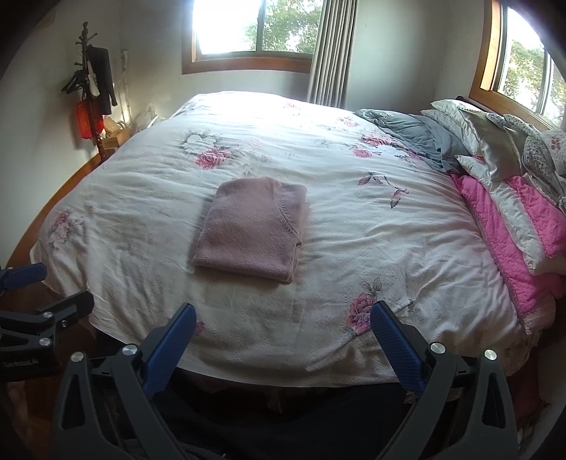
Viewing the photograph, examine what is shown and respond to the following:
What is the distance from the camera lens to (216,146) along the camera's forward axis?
2.323ft

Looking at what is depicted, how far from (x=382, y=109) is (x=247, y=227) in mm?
2074

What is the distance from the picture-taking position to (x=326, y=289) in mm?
432

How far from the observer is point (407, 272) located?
460 millimetres

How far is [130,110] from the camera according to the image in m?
1.901

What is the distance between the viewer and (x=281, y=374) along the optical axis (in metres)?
0.375

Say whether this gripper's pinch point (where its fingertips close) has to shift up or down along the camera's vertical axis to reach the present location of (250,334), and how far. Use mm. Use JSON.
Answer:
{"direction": "down", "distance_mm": 143}

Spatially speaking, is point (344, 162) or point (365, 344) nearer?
point (365, 344)

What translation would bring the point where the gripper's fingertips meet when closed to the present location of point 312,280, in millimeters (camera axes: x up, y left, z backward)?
(-44, -58, -313)

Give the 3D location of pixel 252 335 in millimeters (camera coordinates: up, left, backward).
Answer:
(-181, 60, -390)

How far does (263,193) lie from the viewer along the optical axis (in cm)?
51.7

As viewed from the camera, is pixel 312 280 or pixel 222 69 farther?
pixel 222 69

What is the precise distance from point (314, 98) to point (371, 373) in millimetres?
2091

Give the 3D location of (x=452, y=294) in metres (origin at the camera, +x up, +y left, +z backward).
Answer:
(-0.132, -0.420, -0.409)

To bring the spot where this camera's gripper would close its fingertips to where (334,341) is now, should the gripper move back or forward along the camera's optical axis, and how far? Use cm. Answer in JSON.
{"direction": "forward", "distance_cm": 25.7}

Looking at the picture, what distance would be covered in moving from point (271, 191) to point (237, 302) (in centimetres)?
27.8

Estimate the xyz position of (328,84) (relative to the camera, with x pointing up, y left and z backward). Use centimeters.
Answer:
(143.8, -40.2, -156.6)

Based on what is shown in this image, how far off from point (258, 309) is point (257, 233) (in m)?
0.157

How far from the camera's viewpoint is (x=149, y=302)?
1.251 ft

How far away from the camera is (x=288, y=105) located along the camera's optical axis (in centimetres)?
120.8

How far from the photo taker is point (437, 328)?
14.65 inches

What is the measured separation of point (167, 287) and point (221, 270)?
124 mm

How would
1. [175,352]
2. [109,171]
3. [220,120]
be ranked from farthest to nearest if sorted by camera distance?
1. [220,120]
2. [109,171]
3. [175,352]

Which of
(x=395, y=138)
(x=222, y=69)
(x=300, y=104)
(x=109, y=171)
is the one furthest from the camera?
(x=222, y=69)

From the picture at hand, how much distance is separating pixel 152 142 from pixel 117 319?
682 mm

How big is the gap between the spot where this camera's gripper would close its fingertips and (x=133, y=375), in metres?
0.095

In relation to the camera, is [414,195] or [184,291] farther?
[414,195]
